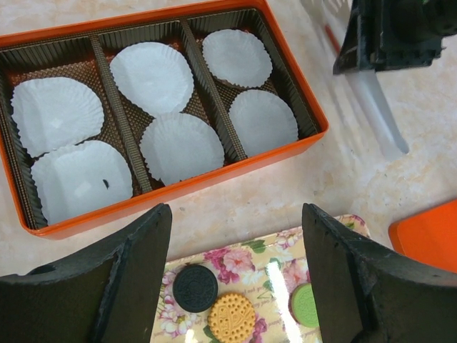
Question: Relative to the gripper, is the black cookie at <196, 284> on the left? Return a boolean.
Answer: True

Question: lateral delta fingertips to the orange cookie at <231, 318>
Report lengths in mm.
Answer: Looks like 4mm to the left.

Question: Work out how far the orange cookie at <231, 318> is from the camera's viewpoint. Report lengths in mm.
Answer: It's 312mm away.

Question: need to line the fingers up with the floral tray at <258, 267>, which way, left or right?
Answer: It's right for the floral tray at <258, 267>.

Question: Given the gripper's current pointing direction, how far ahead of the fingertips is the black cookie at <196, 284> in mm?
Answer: Something like 34mm.

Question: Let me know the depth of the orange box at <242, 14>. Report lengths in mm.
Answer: The orange box at <242, 14> sits about 401mm away.

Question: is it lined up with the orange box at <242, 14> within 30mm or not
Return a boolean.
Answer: False

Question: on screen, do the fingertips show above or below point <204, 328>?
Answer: The fingertips appear above point <204, 328> in the shot.

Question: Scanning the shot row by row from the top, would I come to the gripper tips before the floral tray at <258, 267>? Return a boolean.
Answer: True.

